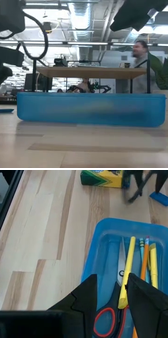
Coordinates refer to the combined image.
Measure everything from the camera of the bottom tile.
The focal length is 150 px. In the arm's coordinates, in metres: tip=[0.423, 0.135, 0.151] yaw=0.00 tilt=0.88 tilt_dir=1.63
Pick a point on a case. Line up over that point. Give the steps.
Case: pixel (100, 244)
Spot straight below the gripper: (111, 312)
Offset right in the picture ≈ -0.015 m
Offset up in the picture ≈ 0.126 m
Picture right, in the arm's axes = (cos(yaw), sin(yaw)) = (cos(0.00), sin(0.00)) = (1.000, 0.000)
Picture up, in the arm's axes = (-sin(yaw), cos(yaw)) = (0.000, 1.000)
Move = offset right × picture right + offset up × picture up = -0.015 × (1.000, 0.000) + 0.126 × (0.000, 1.000) = (-0.015, 0.126) m
New position = tip + move = (0.423, 0.135) + (-0.015, 0.126) = (0.408, 0.261) m
Length of the move = √((-0.015)² + 0.126²) = 0.127 m
Lined up before the move (within 0.02 m)? 0.127 ≥ 0.02, so no
